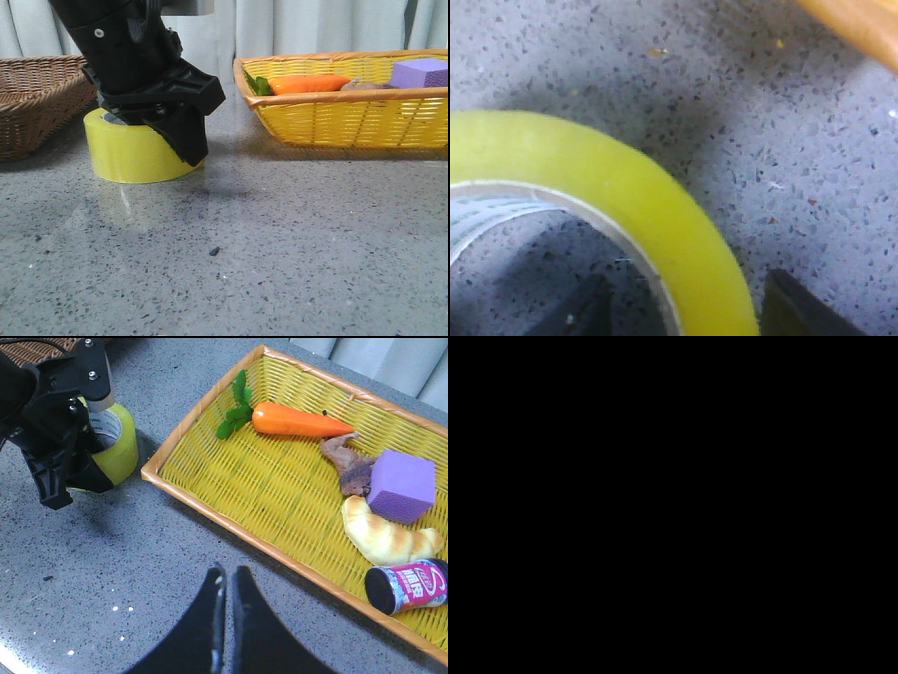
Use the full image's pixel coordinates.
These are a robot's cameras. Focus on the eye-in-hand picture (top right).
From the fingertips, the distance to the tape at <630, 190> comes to 4.6 cm.
